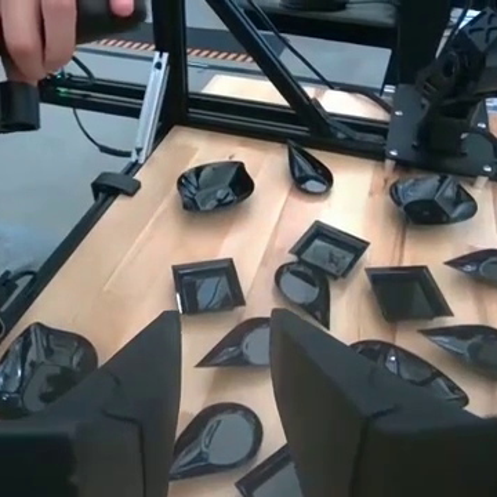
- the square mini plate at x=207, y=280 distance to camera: 44.1 cm
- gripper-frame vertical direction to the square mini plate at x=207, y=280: down
